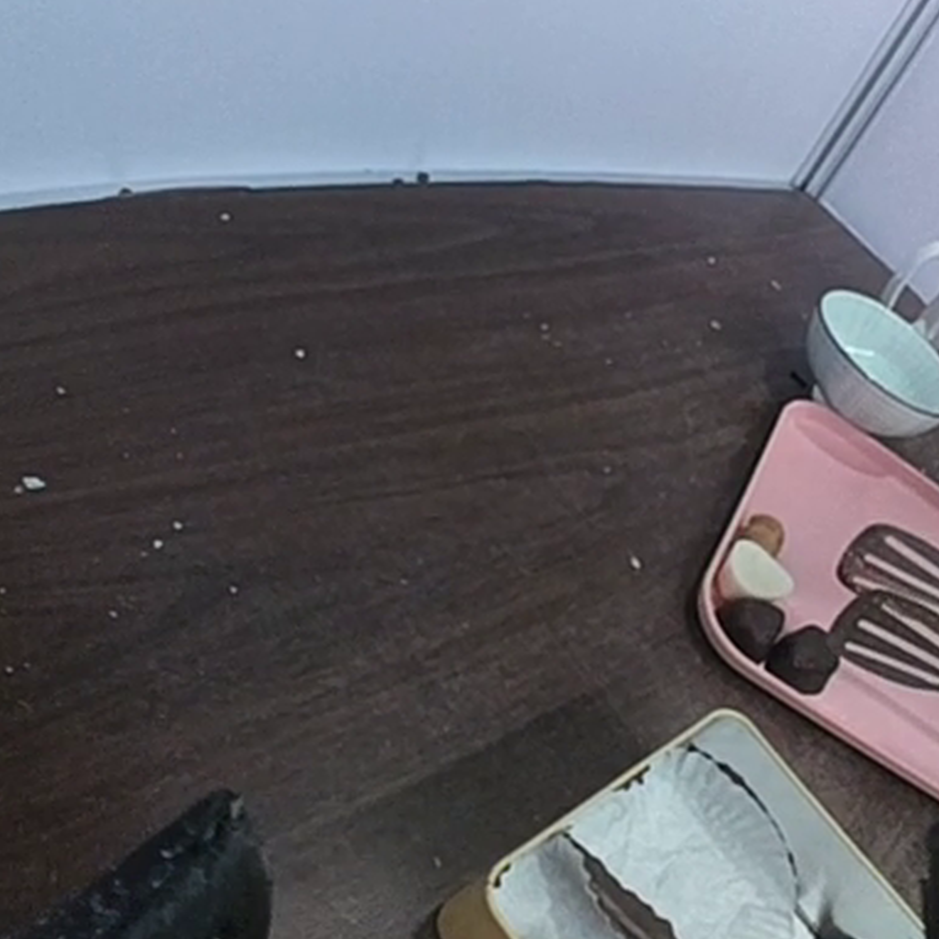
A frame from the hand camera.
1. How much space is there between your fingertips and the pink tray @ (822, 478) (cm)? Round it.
40
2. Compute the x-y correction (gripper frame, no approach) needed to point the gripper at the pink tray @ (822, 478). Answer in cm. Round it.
right: 13; down: 13
